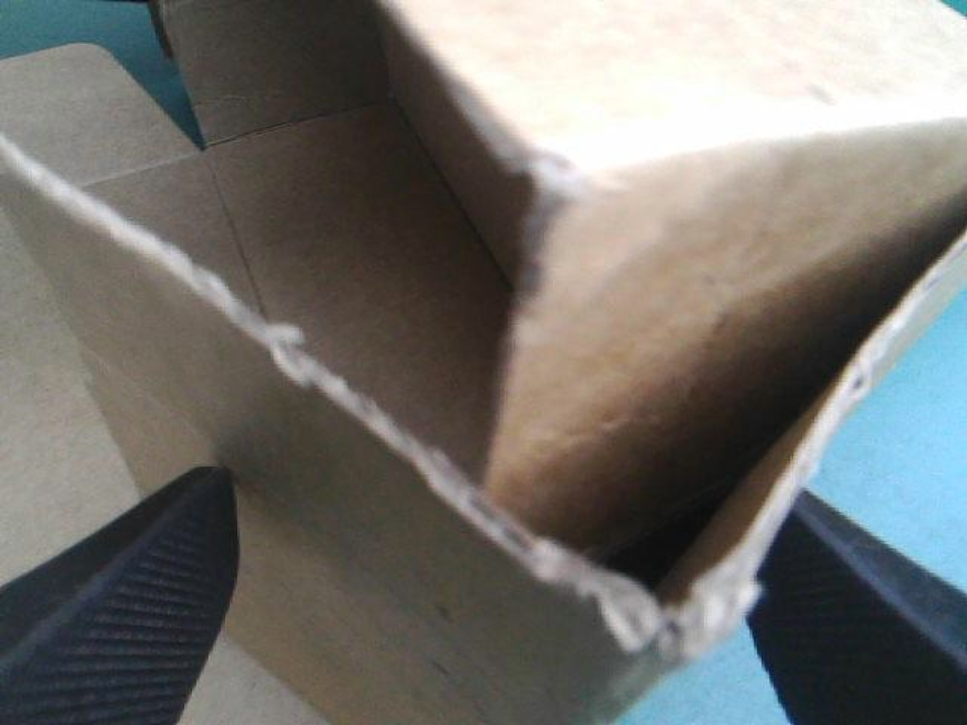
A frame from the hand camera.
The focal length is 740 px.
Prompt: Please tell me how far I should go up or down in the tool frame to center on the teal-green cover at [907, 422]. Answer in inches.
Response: down: 2.3 inches

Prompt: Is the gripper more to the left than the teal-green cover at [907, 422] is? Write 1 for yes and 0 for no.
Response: 1

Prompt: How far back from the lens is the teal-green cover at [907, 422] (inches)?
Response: approximately 11.0 inches

